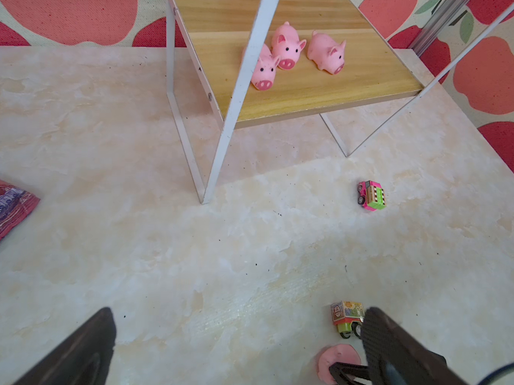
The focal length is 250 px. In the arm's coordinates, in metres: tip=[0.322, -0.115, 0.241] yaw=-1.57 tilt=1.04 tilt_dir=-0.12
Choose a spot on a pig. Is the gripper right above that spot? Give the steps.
Pig: at (264, 73)
Going straight down, the gripper lands at: (196, 336)
Error right in the image ≈ 0.037 m
Error up in the image ≈ 0.199 m
Image right, in the arm's axes = (cos(yaw), sin(yaw)) = (cos(-1.57), sin(-1.57)) = (0.001, -1.000)
Image up, in the arm's axes = (-sin(yaw), cos(yaw)) = (1.000, 0.001)
Move = error right * image right + error up * image up = 0.037 * (0.001, -1.000) + 0.199 * (1.000, 0.001) = (0.199, -0.037) m
New position = tip + move = (0.322, -0.115) + (0.199, -0.037) = (0.521, -0.152) m
Distance to move = sqrt(0.199^2 + (-0.037)^2) = 0.202 m
Lined up (within 0.02 m)? 0.202 >= 0.02, so no
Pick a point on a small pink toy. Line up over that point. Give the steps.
Small pink toy: at (325, 52)
Going straight down, the gripper lands at: (196, 336)
Error right in the image ≈ 0.111 m
Error up in the image ≈ 0.251 m
Image right, in the arm's axes = (cos(yaw), sin(yaw)) = (cos(-1.57), sin(-1.57)) = (0.001, -1.000)
Image up, in the arm's axes = (-sin(yaw), cos(yaw)) = (1.000, 0.001)
Move = error right * image right + error up * image up = 0.111 * (0.001, -1.000) + 0.251 * (1.000, 0.001) = (0.251, -0.111) m
New position = tip + move = (0.322, -0.115) + (0.251, -0.111) = (0.573, -0.226) m
Distance to move = sqrt(0.251^2 + (-0.111)^2) = 0.274 m
Already lined up (within 0.02 m)? 0.274 >= 0.02, so no
